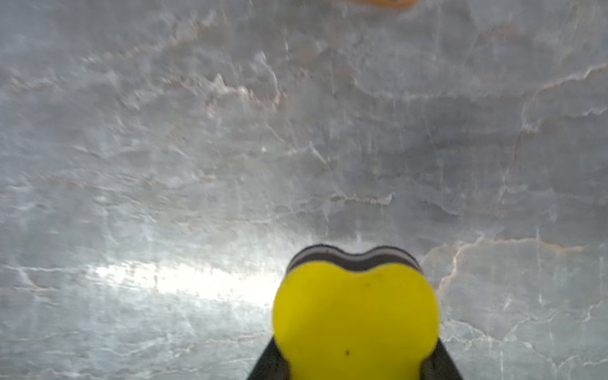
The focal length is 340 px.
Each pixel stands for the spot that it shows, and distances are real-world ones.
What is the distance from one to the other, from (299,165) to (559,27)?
169mm

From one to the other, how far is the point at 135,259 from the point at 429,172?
167 mm

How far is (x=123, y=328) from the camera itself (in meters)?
0.204

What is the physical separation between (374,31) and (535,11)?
0.314 feet

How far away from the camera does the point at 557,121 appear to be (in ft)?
0.586

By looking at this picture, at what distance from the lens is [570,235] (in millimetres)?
187

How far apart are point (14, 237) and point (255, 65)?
15.1cm

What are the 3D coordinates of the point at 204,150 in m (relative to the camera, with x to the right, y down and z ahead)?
(-0.052, -0.021, 0.191)

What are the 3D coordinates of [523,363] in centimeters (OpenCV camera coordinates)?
(13.4, 9.7, 19.7)

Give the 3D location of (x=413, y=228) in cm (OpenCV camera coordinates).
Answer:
(6.4, 2.0, 19.0)

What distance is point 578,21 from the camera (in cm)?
17.1

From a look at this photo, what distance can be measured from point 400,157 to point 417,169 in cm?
1.2

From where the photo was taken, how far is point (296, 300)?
0.092 meters

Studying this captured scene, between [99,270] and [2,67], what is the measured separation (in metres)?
0.109

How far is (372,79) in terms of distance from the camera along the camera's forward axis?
0.182 metres

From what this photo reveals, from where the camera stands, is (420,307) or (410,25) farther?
(410,25)

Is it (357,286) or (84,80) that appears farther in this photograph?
(84,80)

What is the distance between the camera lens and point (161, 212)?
196 millimetres

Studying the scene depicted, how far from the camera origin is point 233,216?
19.4cm

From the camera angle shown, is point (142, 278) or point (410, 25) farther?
point (142, 278)

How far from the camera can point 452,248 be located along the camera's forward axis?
191 mm
